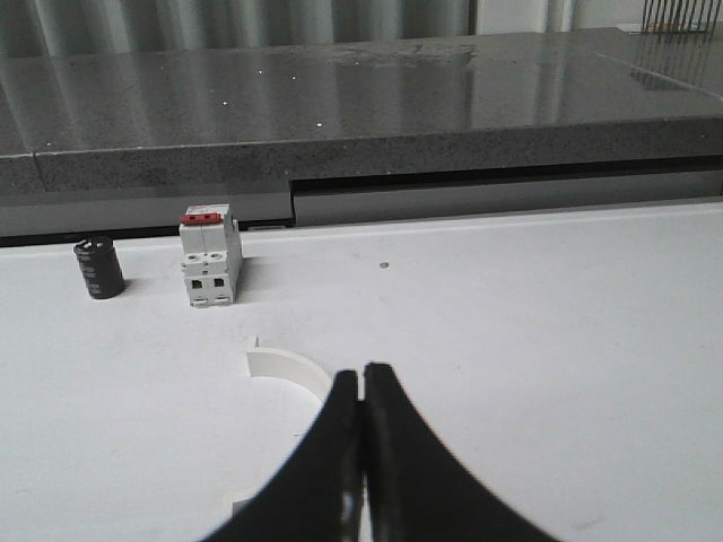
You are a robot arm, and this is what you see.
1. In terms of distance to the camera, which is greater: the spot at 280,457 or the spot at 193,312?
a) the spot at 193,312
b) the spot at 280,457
a
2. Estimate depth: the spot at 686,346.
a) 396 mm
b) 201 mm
a
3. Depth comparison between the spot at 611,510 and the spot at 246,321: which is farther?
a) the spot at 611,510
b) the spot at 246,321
b
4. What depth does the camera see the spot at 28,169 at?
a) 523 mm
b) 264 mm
a
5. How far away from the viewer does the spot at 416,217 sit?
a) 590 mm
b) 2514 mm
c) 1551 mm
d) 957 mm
a
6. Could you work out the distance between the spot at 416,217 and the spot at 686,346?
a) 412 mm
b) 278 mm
b
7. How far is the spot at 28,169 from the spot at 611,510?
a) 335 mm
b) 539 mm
b
